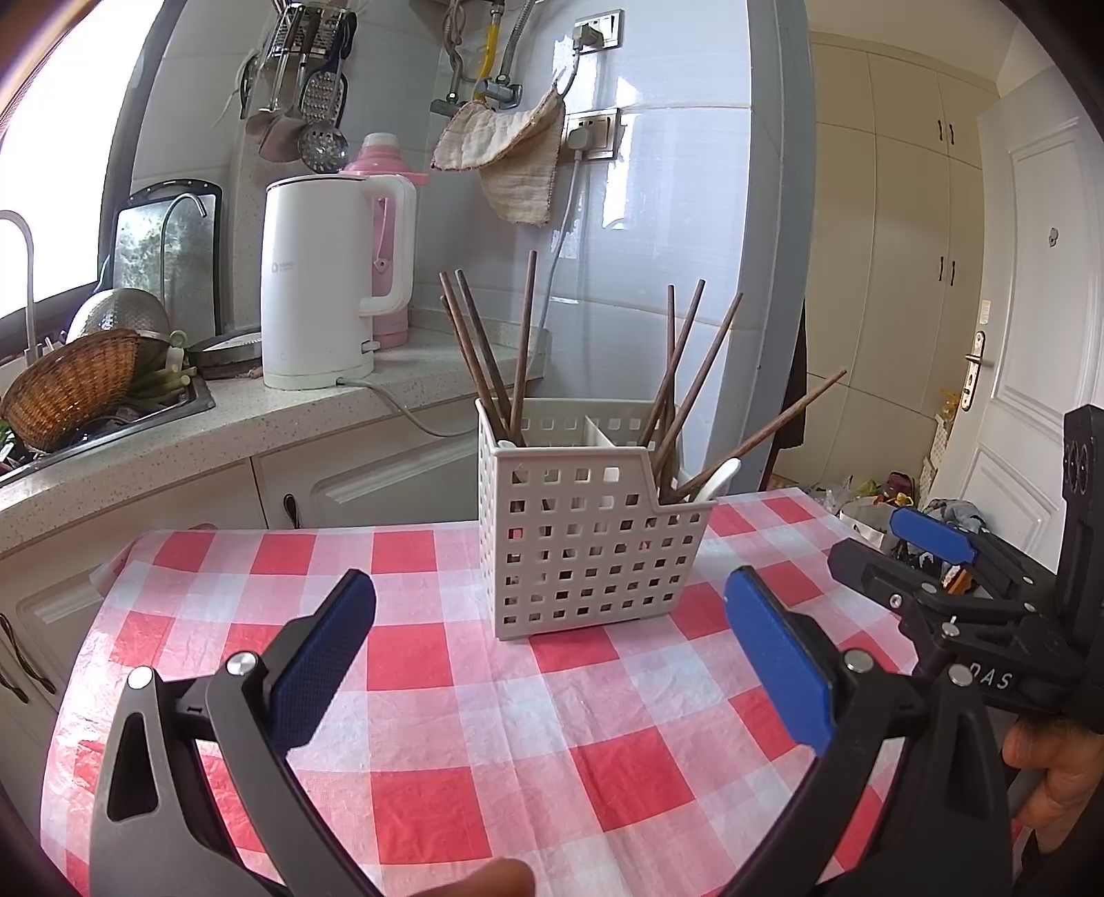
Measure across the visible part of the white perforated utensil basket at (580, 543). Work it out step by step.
Actual size ≈ 15.9 cm
Opposite edges: (594, 399), (599, 624)
Size in the image = sqrt((599 - 594)^2 + (624 - 399)^2) = 225 px
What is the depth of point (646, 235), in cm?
50.7
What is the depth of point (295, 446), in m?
0.417
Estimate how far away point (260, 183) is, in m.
0.531
